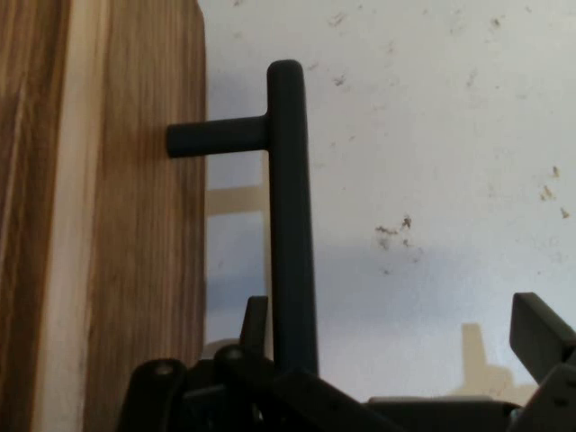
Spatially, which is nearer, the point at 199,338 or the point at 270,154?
the point at 270,154

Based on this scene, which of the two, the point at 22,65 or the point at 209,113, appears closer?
the point at 22,65

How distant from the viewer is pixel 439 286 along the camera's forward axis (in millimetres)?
248

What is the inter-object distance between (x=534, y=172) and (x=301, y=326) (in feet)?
0.475

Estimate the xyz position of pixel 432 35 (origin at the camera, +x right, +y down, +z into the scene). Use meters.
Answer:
(0.075, -0.095, 0.288)

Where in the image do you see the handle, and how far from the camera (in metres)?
(290,217), 0.195 metres

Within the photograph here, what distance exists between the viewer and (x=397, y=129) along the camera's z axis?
275mm

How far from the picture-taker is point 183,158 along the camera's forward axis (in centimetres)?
23.6

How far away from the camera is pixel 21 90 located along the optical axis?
0.151 meters

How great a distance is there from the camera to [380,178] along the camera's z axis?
26.9 centimetres

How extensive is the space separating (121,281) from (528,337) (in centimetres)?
12.1

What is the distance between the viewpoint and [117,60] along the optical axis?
0.176m

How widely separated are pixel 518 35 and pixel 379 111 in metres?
0.080

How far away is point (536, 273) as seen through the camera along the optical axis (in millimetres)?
242

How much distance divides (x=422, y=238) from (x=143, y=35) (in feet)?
0.490

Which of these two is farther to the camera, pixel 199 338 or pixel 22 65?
pixel 199 338

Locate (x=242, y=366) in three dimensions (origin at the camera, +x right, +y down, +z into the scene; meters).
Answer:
(-0.010, 0.034, 0.124)

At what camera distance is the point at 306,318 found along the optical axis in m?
0.183
